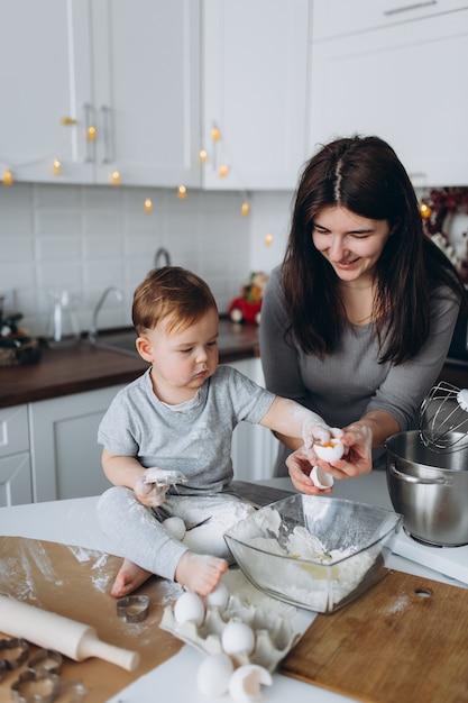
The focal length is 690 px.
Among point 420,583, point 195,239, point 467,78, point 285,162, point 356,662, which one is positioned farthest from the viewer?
point 195,239

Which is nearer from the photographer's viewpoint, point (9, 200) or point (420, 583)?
point (420, 583)

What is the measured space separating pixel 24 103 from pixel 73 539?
4.74ft

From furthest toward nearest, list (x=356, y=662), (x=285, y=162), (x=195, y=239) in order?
1. (x=195, y=239)
2. (x=285, y=162)
3. (x=356, y=662)

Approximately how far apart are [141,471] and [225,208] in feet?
7.19

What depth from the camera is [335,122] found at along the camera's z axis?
92.4 inches

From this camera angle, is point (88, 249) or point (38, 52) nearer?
point (38, 52)

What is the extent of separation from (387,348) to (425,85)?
3.51ft

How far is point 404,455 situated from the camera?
1163 mm

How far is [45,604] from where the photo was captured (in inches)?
34.0

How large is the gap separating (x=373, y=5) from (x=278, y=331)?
4.13 feet

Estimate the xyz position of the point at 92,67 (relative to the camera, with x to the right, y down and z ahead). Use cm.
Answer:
(-44, -89, 217)

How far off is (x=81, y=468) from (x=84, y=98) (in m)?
1.14

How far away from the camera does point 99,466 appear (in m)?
2.09

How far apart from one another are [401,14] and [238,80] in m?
0.63

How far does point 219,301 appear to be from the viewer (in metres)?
3.12

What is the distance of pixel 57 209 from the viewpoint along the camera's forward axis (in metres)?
2.46

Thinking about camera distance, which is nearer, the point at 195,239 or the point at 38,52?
the point at 38,52

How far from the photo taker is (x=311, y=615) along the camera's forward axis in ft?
2.77

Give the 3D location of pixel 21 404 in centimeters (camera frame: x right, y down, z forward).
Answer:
(-56, 14, 184)

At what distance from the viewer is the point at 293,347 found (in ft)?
5.07

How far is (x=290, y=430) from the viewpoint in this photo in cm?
119

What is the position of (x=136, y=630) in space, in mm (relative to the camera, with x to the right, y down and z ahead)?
(-115, 328, 816)
